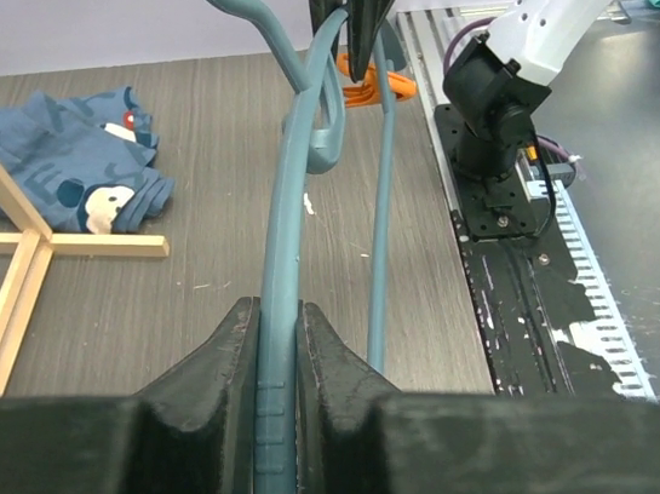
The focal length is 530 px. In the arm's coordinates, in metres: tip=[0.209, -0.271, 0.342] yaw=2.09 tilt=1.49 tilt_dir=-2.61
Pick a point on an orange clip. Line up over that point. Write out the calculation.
Orange clip: at (361, 95)
Where the gripper would land: (271, 313)
Gap right in the picture: about 0.044 m
Gap up in the picture: about 0.195 m
Picture right, in the arm's axes = (cos(yaw), sin(yaw)) = (cos(2.09), sin(2.09)) = (-0.496, 0.868)
Picture up, in the arm's axes = (-sin(yaw), cos(yaw)) = (-0.868, -0.496)
Move = gap right * picture right + gap up * picture up = 0.044 * (-0.496, 0.868) + 0.195 * (-0.868, -0.496) = (-0.191, -0.059) m
Target = tip + move = (0.209, -0.271) + (-0.191, -0.059) = (0.018, -0.330) m
Distance to move = sqrt((-0.191)^2 + (-0.059)^2) = 0.200 m
Already lined up (within 0.02 m)? 0.200 >= 0.02, so no
